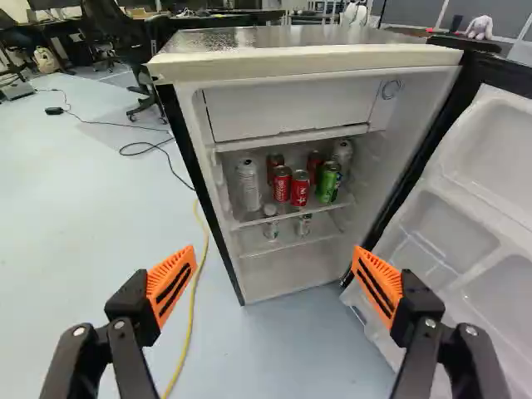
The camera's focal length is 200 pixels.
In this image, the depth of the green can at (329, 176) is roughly 21.5 in.
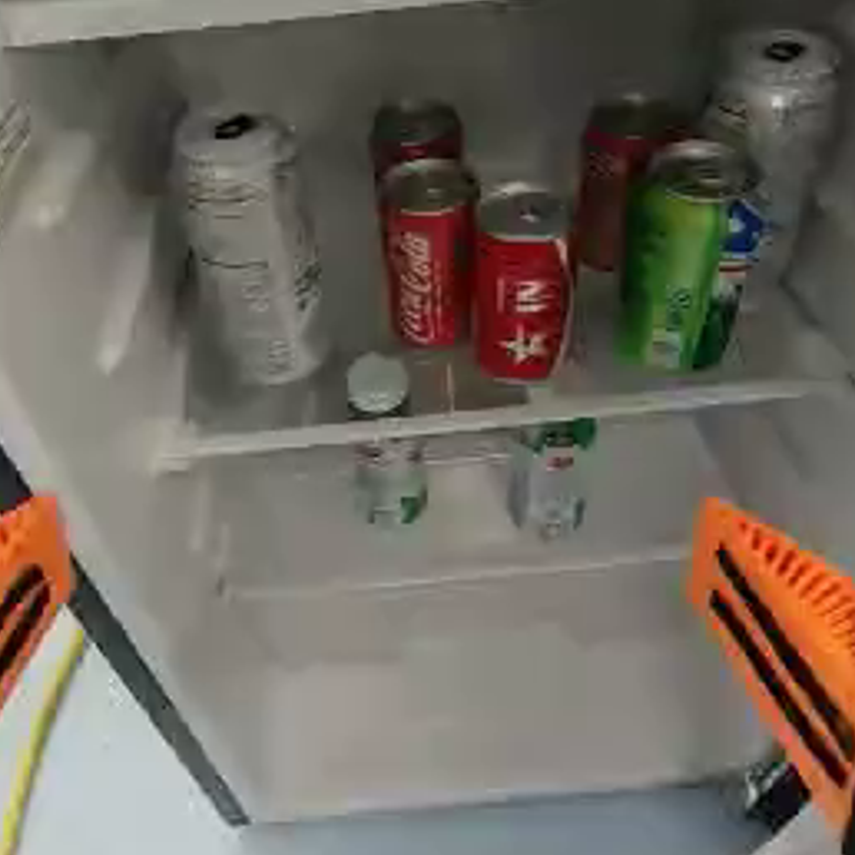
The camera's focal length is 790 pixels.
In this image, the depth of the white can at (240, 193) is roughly 15.1 in.
